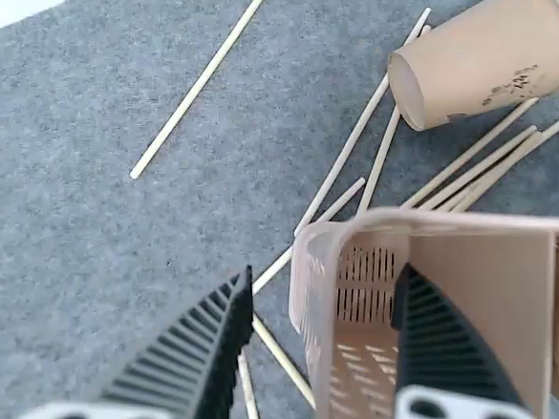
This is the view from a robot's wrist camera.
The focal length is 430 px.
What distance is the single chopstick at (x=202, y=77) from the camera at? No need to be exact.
The single chopstick at (x=202, y=77) is at a depth of 0.32 metres.
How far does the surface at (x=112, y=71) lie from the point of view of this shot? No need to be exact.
From the look of it, the surface at (x=112, y=71) is 0.33 metres from the camera.
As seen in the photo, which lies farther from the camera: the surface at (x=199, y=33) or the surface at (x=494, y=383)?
Between the surface at (x=199, y=33) and the surface at (x=494, y=383), the object deeper in the scene is the surface at (x=199, y=33).
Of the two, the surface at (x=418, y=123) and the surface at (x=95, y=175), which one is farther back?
Of the surface at (x=418, y=123) and the surface at (x=95, y=175), the one sitting further away is the surface at (x=95, y=175).
